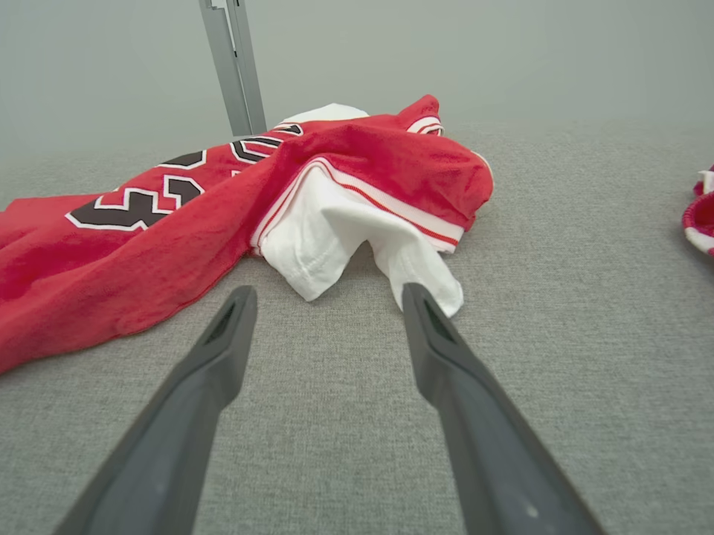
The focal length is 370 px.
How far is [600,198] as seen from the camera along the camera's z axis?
0.274 meters

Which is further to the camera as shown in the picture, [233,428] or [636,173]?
[636,173]

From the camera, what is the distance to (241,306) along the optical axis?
92 millimetres

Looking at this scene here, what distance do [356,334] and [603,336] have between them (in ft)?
0.388

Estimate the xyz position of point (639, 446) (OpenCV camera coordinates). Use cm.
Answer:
(11.1, 7.1, 15.3)

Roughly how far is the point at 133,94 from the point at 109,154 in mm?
386

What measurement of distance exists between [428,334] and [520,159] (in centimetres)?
28.4

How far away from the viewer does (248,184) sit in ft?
0.669

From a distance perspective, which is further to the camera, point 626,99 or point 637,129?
point 626,99

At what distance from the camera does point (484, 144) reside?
0.353m

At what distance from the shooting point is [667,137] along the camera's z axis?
372 millimetres

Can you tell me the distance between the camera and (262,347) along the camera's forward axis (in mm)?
179

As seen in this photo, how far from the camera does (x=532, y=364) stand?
0.578 feet

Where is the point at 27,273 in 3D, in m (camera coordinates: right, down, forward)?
(-0.191, 0.003, 0.188)

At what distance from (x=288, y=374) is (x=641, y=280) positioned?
7.73 inches

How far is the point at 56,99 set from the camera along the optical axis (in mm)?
656

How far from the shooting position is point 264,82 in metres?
0.649

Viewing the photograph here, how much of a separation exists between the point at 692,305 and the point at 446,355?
19.3 cm

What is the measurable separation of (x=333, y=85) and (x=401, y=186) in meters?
0.522

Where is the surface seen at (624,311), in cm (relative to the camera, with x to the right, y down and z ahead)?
(13.5, 2.2, 19.8)

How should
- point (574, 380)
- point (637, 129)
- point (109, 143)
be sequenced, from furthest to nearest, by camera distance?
point (109, 143) > point (637, 129) > point (574, 380)

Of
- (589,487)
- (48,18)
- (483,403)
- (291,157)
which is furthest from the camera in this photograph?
(48,18)

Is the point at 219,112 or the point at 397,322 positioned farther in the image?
the point at 219,112
